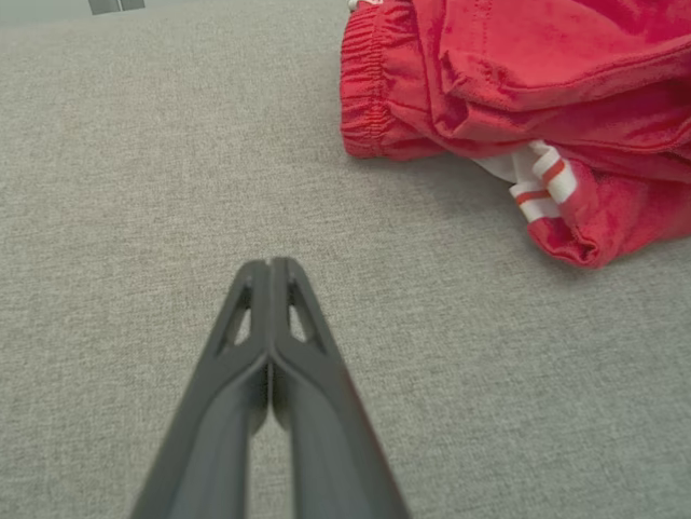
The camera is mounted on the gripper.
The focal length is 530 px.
Query: Tell me the distance from the camera to the surface at (679, 454). Round it.
Result: 17 cm
Query: So how far away from us is the surface at (5, 450) in this picture? Round it.
Result: 15 cm
Query: What is the depth value of the surface at (534, 517)? Round it.
Result: 16 cm
Query: Guess how far the surface at (452, 253) is from the lens. Round it.
Result: 21 cm
